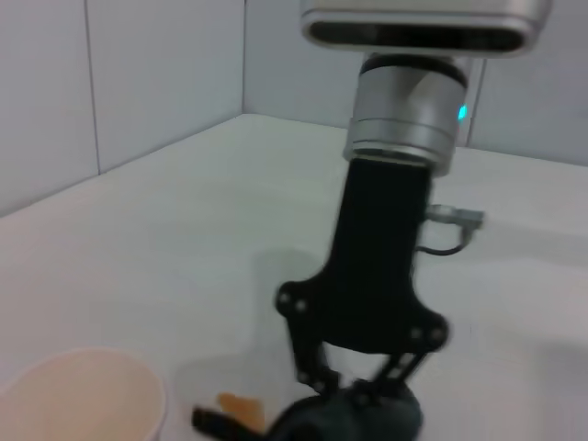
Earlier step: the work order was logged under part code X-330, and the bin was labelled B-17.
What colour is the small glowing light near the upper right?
Cyan or turquoise
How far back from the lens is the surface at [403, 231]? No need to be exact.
10in
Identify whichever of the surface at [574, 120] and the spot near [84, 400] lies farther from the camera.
The surface at [574, 120]
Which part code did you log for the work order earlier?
The part code logged for the work order was X-330.
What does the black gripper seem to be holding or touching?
Its fingers appear to be on a dark, rounded object at the bottom of the view, though blur makes the contact hard to confirm.
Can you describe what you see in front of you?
A silver and black robot arm with a two-fingered gripper reaches down over a plain white surface, with its fingers near a dark rounded object. A pale rounded object is partly in view at the lower left, and a small orange piece lies near the gripper. Light-coloured panels stand in the background, and the picture is somewhat blurry.
